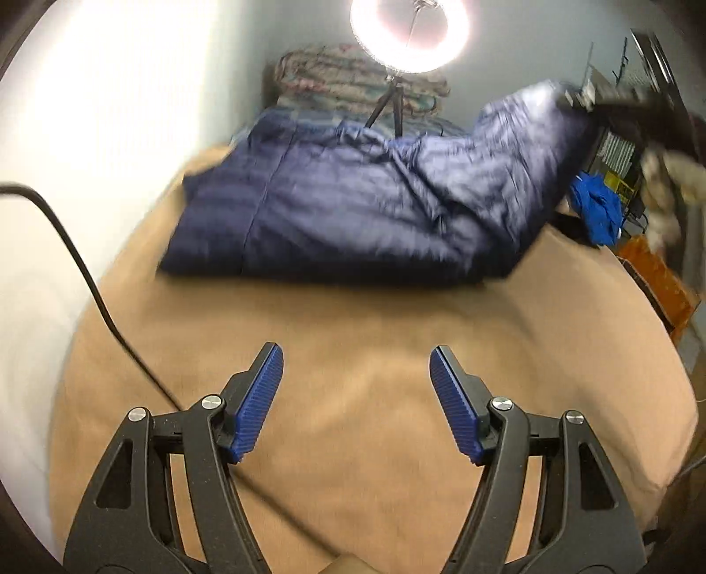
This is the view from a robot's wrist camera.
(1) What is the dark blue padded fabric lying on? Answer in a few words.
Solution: A tan, bed-like surface
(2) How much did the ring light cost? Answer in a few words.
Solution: Can't tell from the photo
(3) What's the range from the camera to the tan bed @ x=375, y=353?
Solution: 16.7 centimeters
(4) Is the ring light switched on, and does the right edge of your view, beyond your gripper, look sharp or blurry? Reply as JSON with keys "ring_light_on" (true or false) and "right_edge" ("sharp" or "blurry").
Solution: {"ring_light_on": true, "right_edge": "blurry"}
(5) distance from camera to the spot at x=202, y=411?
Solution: 6.5 centimeters
